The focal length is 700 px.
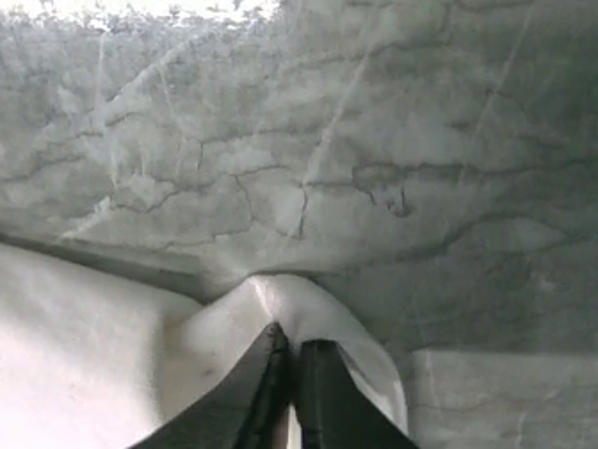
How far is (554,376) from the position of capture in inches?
5.82

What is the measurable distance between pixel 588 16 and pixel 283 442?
85 mm

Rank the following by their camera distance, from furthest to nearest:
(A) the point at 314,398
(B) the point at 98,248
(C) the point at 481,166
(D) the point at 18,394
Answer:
(D) the point at 18,394, (B) the point at 98,248, (C) the point at 481,166, (A) the point at 314,398

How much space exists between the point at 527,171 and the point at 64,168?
86mm

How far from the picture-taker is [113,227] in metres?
0.143

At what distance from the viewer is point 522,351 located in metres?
0.145

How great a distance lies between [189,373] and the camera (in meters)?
0.161

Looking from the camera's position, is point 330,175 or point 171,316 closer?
point 330,175

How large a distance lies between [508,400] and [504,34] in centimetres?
8.4

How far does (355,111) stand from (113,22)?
0.140 ft

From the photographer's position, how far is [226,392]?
0.103 m

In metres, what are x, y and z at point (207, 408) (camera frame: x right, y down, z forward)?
(-0.013, 0.026, 0.097)

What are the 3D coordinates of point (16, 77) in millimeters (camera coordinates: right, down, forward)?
(-50, -26, 127)

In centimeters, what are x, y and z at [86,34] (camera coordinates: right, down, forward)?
(-3.6, -3.2, 12.0)

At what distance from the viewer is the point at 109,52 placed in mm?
121

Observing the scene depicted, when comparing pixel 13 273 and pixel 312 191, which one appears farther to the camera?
pixel 13 273

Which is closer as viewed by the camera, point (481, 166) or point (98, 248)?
point (481, 166)

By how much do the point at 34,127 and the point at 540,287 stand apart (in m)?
0.101

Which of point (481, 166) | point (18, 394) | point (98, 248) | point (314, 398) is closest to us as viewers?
point (314, 398)

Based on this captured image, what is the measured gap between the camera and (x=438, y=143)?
0.121 metres

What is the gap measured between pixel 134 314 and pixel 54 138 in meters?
0.042

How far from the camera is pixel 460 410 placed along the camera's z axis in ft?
0.521

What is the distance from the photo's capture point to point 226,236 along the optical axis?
0.459 feet
